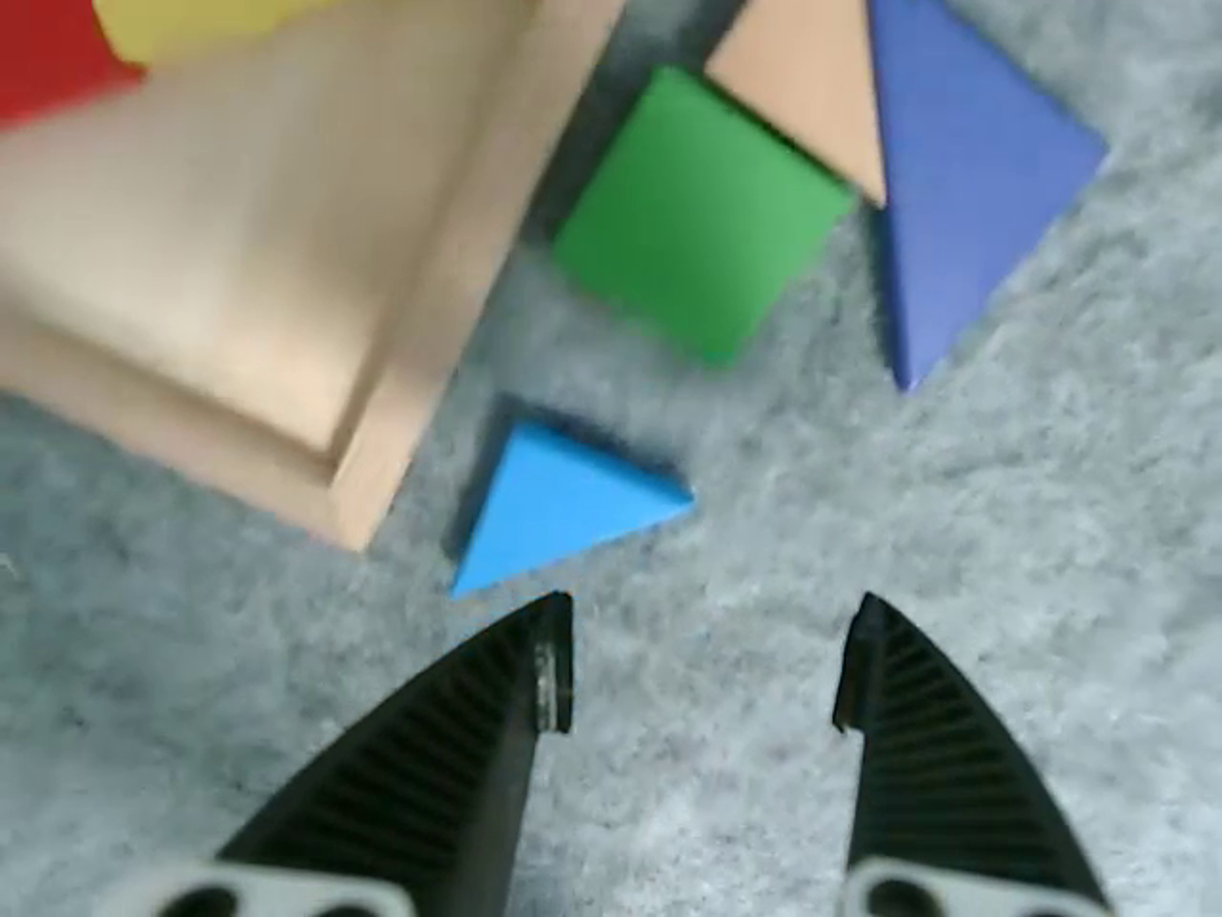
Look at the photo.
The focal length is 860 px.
Prompt: To push the blue triangle seen at (986, 157) away from the tan triangle seen at (795, 62), which side of the blue triangle seen at (986, 157) does my hand go on, left or right, from the camera's view?
Response: Left.

Prompt: If something is placed just left of the blue triangle seen at (986, 157) in the picture, is it on the side of the blue triangle seen at (986, 157) that faces the tan triangle seen at (795, 62)?
Response: Yes.

